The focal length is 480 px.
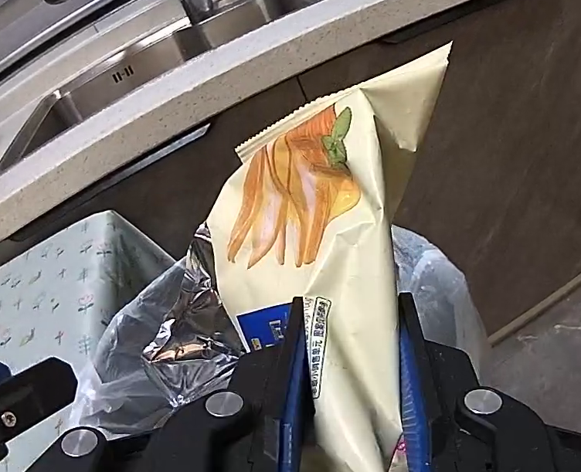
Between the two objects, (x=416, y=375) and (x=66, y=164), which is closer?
(x=416, y=375)

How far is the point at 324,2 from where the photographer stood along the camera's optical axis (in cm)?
56.6

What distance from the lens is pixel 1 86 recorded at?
3.114 feet

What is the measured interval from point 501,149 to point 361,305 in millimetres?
650

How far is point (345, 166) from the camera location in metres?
0.127

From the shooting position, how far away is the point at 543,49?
59.0 centimetres

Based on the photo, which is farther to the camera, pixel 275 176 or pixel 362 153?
pixel 275 176

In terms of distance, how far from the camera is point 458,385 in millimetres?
86

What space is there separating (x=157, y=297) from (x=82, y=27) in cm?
88.2

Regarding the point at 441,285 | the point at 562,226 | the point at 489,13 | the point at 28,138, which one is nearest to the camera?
the point at 441,285

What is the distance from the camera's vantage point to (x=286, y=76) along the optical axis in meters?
0.509

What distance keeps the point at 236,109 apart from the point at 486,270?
540mm

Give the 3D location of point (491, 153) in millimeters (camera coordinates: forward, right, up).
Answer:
(667, 301, 122)

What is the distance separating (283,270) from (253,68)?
39.6cm

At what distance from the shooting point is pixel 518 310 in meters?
0.917

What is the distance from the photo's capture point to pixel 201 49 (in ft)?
2.963

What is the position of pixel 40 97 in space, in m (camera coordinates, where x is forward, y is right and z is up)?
(0.942, -0.572, 0.293)

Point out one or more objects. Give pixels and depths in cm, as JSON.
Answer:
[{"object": "blue label", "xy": [261, 327], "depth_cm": 15.4}]
